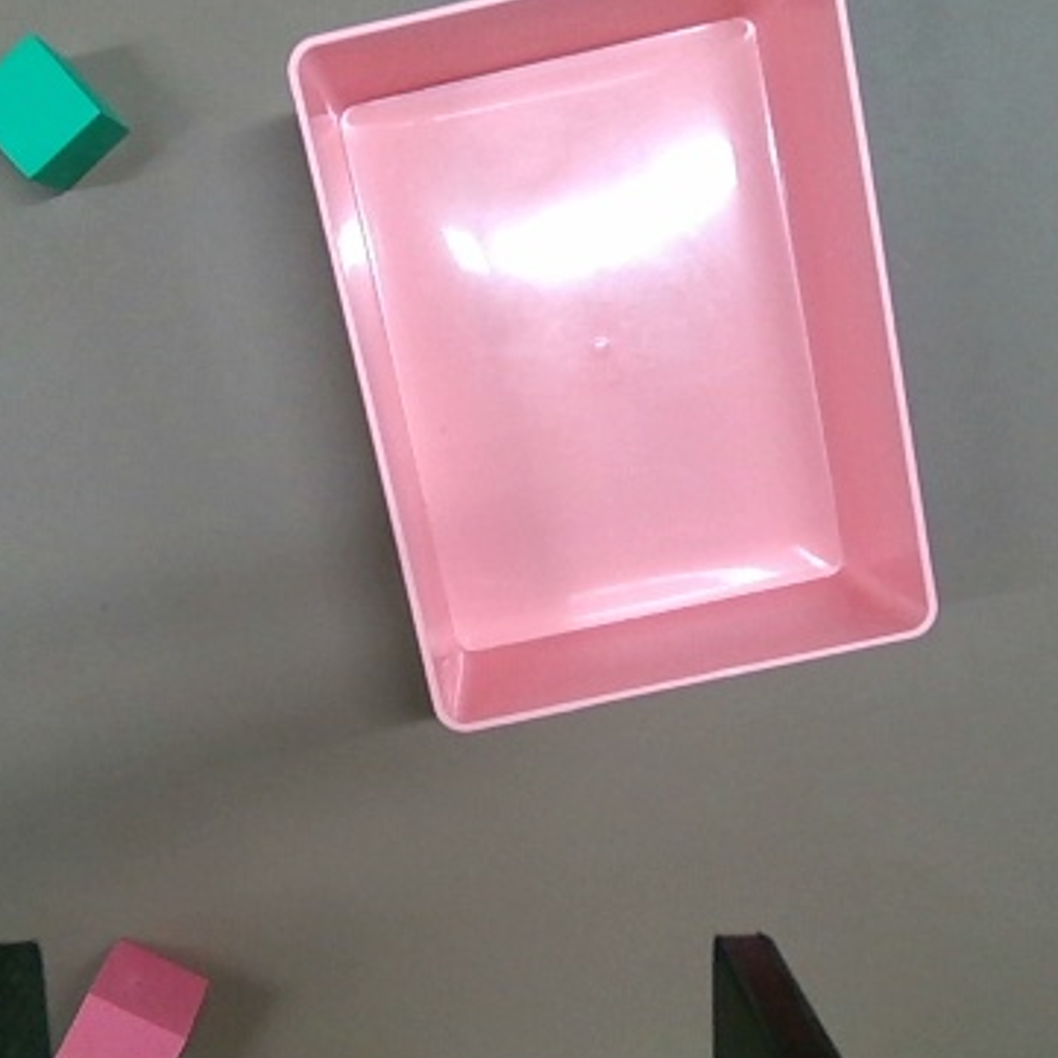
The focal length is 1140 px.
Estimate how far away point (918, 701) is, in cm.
63.7
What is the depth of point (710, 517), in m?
0.619
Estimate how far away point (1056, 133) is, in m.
0.581
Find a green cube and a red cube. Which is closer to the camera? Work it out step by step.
Green cube: at (42, 112), depth ≈ 54.1 cm
Red cube: at (130, 1030), depth ≈ 61.8 cm
Comparison: 54.1 < 61.8
Closer: green cube
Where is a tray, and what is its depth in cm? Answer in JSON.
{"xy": [394, 449], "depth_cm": 55.0}
